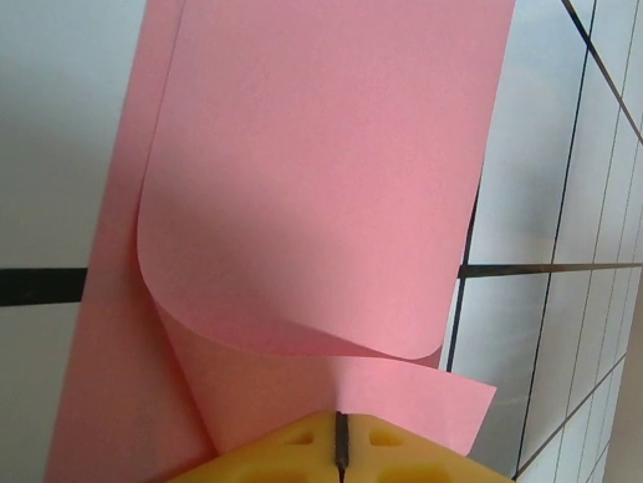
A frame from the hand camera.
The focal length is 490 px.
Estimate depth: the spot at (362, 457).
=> 72 mm
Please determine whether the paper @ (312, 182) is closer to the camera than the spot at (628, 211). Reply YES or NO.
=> YES
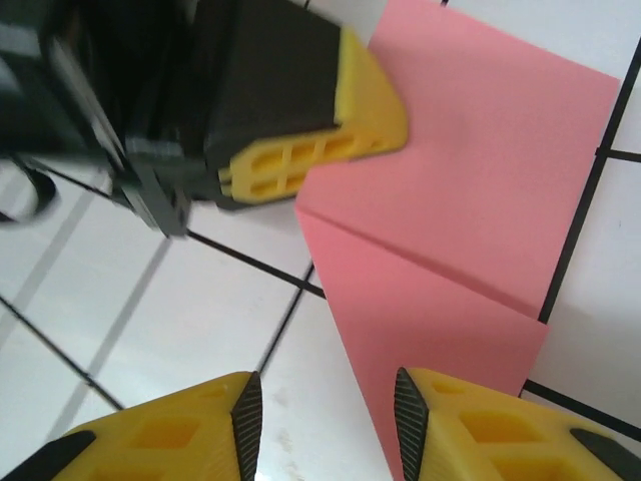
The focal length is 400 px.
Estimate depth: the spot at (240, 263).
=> 214 mm
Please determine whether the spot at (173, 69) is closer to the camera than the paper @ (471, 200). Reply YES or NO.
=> YES
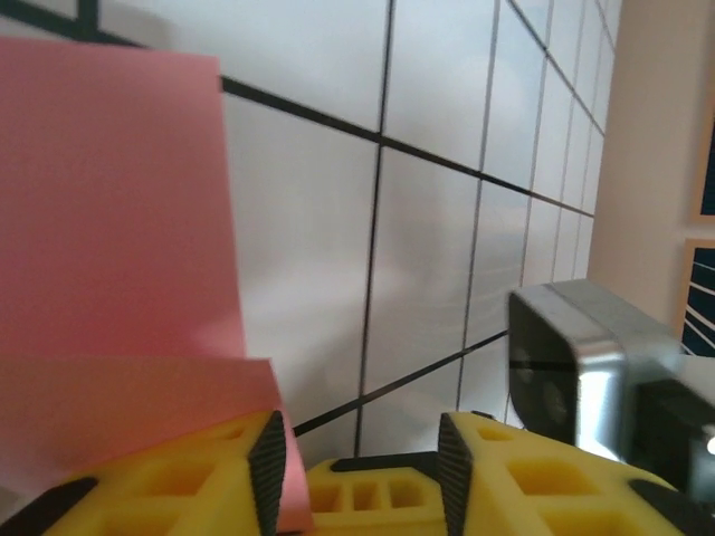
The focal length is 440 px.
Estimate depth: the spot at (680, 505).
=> 58 mm
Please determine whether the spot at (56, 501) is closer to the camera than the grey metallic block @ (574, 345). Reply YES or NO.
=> YES
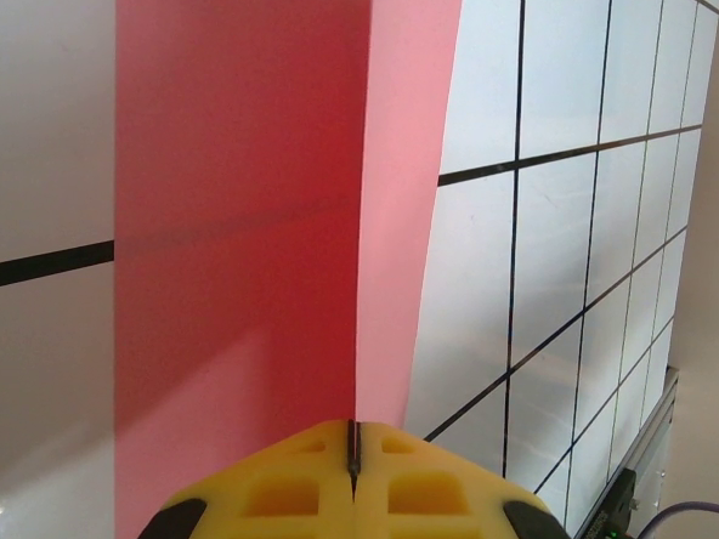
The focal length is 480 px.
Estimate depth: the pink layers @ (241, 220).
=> 110 mm
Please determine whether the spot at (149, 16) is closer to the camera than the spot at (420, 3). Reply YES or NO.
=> YES
